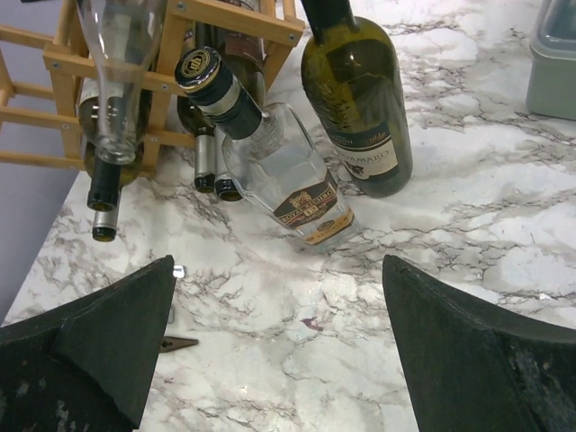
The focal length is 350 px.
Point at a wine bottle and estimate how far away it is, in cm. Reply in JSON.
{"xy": [351, 72], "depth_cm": 24.6}
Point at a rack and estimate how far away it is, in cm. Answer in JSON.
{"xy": [65, 51], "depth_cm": 35.1}
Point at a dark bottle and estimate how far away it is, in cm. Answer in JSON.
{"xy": [191, 116], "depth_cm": 45.5}
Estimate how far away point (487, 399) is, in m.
0.068
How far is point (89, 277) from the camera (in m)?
0.556
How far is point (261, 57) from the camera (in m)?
0.360
